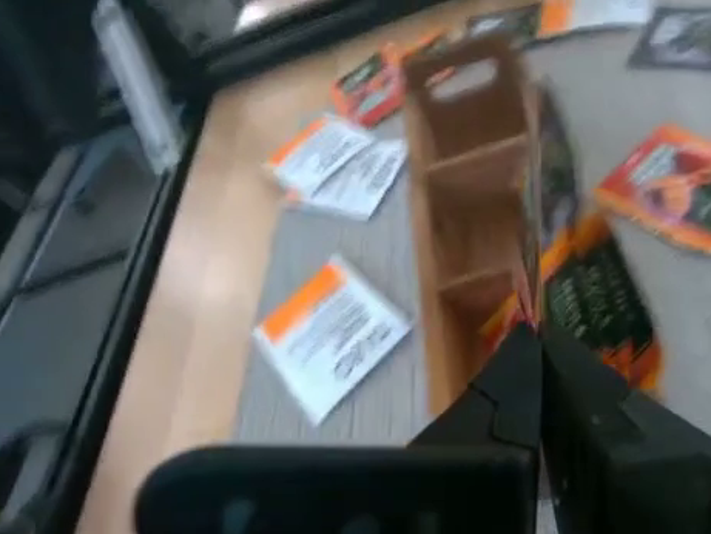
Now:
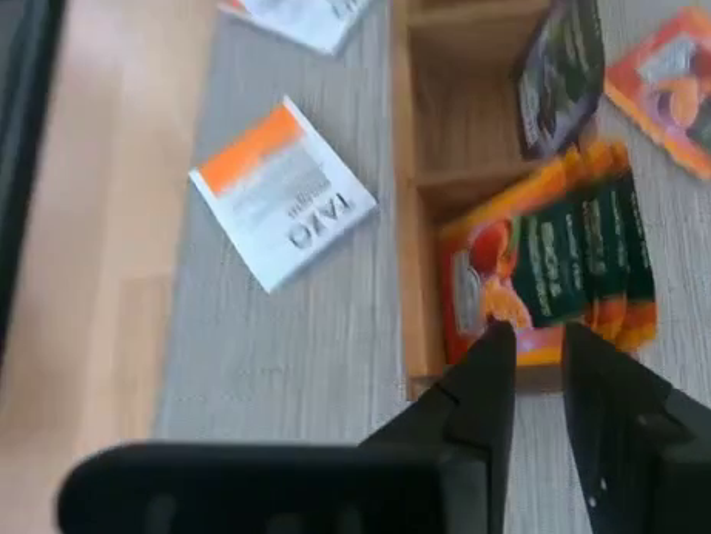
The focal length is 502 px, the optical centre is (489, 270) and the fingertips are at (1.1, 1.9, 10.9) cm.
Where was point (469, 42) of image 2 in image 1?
[480, 177]
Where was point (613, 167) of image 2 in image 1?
[598, 236]
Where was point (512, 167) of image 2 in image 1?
[523, 264]
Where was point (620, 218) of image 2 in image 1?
[615, 274]
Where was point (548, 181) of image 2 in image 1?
[548, 262]
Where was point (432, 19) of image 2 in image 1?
[446, 164]
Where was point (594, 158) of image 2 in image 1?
[583, 232]
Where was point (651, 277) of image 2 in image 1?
[651, 322]
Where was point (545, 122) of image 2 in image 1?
[546, 223]
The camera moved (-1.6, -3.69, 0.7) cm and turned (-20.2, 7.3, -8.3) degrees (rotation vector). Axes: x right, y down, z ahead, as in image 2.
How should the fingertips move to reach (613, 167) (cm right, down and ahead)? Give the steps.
Match in image 1: (598, 236)
Lens distortion: small
Corrected for the turn = (598, 236) rotated by (20.2, -7.3, 8.3) degrees = (556, 62)
Parallax in y = 62 - 167 = -105 px
Pixels from centre = 62 - 270 = -208 px
Depth = (focal length * move down - pixels from centre * move ahead) / parallax = (502 * (-3.69) - (-208) * 0.7) / (-105) = (-1852.38 - (-145.6)) / (-105) = -1706.78 / (-105) = 16.3 cm
Right of the camera = (x - centre x) * depth / focal length = (613 - 489) * 16.3 / 502 = 4.0 cm
Down from the camera = (y - centre y) * depth / focal length = (167 - 270) * 16.3 / 502 = -3.3 cm
From the fingertips = (right, down, depth) - fingertips = (4.0, -3.3, 16.3) - (1.1, 1.9, 10.9) = (2.9, -5.2, 5.4) cm
Between the fingers? no
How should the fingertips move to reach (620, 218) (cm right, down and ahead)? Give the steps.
Match in image 1: (615, 274)
Lens distortion: small
Corrected for the turn = (615, 274) rotated by (20.2, -7.3, 8.3) degrees = (565, 107)
Parallax in y = 107 - 218 = -111 px
Pixels from centre = 107 - 270 = -163 px
Depth = (focal length * move down - pixels from centre * move ahead) / parallax = (502 * (-3.69) - (-163) * 0.7) / (-111) = (-1852.38 - (-114.1)) / (-111) = -1738.28 / (-111) = 15.7 cm
Right of the camera = (x - centre x) * depth / focal length = (620 - 489) * 15.7 / 502 = 4.1 cm
Down from the camera = (y - centre y) * depth / focal length = (218 - 270) * 15.7 / 502 = -1.6 cm
From the fingertips = (right, down, depth) - fingertips = (4.1, -1.6, 15.7) - (1.1, 1.9, 10.9) = (3.0, -3.5, 4.8) cm
Between the fingers? no
